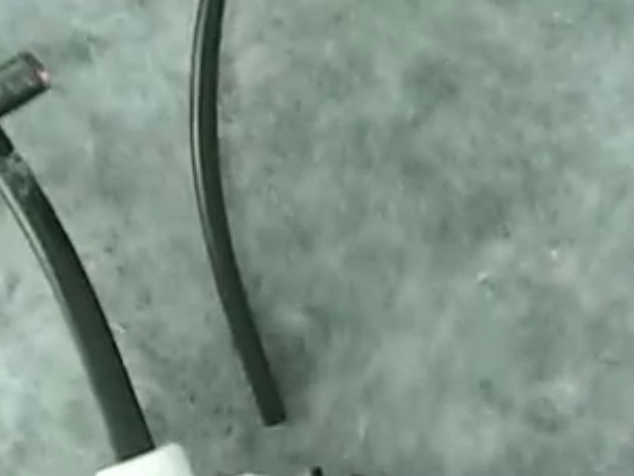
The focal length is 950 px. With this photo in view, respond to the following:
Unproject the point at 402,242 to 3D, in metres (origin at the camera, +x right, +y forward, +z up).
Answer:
(0.013, 0.141, -0.001)

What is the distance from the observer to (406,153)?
0.465ft

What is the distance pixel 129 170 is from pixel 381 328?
0.04 m

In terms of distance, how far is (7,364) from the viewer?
5.61 inches

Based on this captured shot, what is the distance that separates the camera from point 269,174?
0.14 metres

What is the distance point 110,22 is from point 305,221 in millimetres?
40

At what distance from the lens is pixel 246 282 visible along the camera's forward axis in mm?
141

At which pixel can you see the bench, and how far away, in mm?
(552, 246), 139 mm

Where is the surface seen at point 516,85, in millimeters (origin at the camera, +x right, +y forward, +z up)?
(29, 142, 22)

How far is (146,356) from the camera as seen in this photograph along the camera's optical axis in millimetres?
141

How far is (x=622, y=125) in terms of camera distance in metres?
0.14

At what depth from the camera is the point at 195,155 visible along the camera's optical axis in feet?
0.47

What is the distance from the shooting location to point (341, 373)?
0.14 metres

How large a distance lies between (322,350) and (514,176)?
0.126ft
